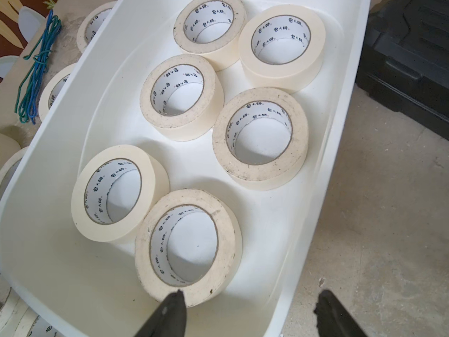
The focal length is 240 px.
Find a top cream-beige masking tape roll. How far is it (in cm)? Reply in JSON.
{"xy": [182, 91], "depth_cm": 37.2}
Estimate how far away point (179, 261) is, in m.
0.29
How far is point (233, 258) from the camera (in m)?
0.24
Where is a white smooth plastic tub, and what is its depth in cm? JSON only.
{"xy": [72, 276], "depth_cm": 26.4}
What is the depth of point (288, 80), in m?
0.30
